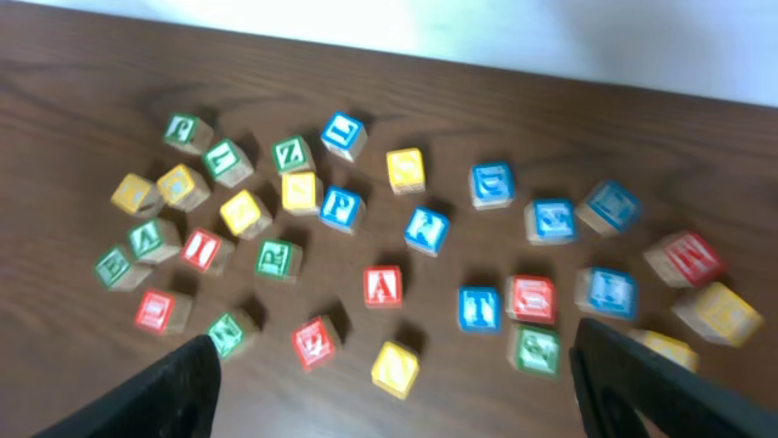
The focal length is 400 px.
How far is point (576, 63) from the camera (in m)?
0.359
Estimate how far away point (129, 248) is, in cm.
39.8
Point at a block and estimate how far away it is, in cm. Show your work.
Location: (395, 366)
Opposite edges: (385, 390), (405, 349)
Span in the image = sqrt((405 - 385)^2 + (390 - 349)^2) = 46 px
True span: about 3.5 cm
Distance = focal length * true span / span in the image = 400 * 3.5 / 46 = 30.4 cm
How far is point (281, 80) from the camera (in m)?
0.416
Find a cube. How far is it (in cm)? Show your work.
Location: (609, 211)
Opposite edges: (590, 192), (628, 227)
Span in the image = sqrt((628 - 590)^2 + (227 - 192)^2) = 52 px
True span: about 3.9 cm
Distance = focal length * true span / span in the image = 400 * 3.9 / 52 = 30.0 cm
